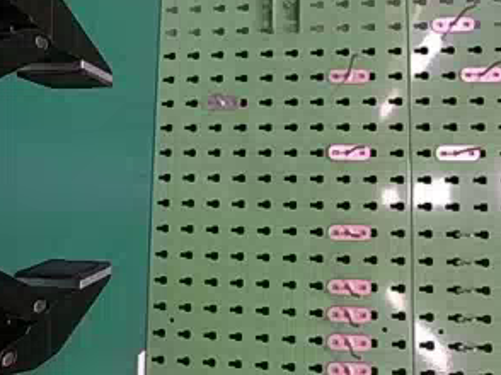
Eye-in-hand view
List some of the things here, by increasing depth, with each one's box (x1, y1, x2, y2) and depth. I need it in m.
- pink pegboard hook: [327, 334, 371, 353]; 0.697 m
- pink pegboard hook: [327, 307, 373, 326]; 0.700 m
- pink pegboard hook: [327, 280, 371, 297]; 0.708 m
- pink pegboard hook: [436, 145, 482, 162]; 0.711 m
- pink pegboard hook: [329, 225, 371, 242]; 0.717 m
- pink pegboard hook: [327, 145, 371, 162]; 0.732 m
- pink pegboard hook: [431, 17, 477, 34]; 0.733 m
- pink pegboard hook: [329, 68, 371, 85]; 0.744 m

